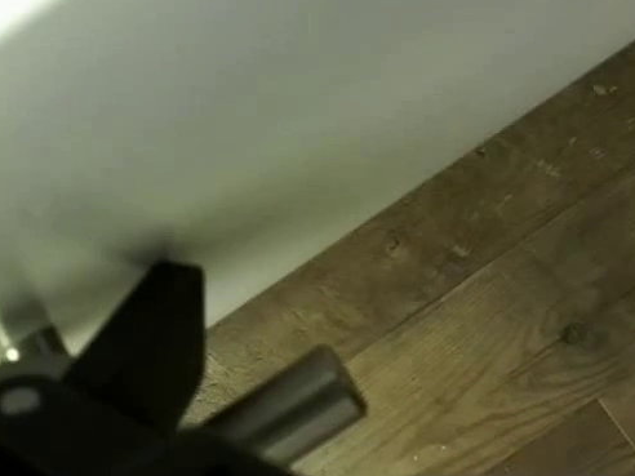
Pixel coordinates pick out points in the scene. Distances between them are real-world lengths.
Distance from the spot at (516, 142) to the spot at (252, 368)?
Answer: about 0.347 meters
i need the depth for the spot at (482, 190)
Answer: about 0.946 meters
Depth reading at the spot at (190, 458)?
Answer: about 0.093 meters
